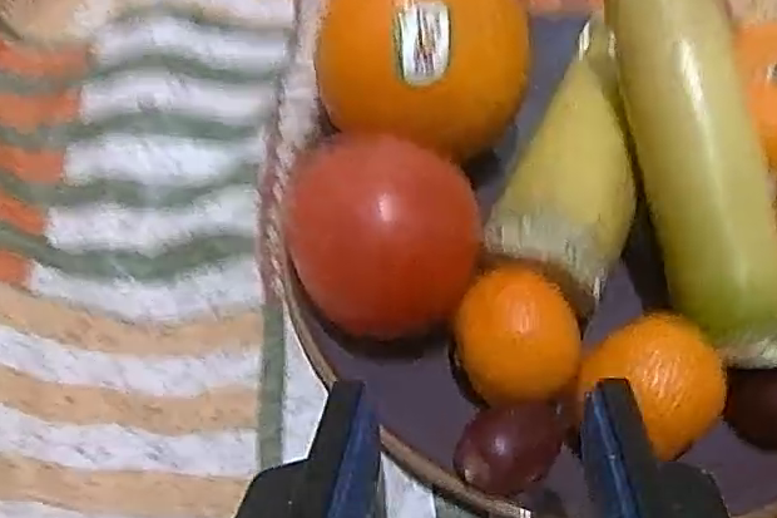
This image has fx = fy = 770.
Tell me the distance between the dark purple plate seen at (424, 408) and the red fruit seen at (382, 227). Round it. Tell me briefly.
Close to 0.05 metres.

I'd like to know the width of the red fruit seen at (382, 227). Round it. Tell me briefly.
It measures about 0.05 metres.

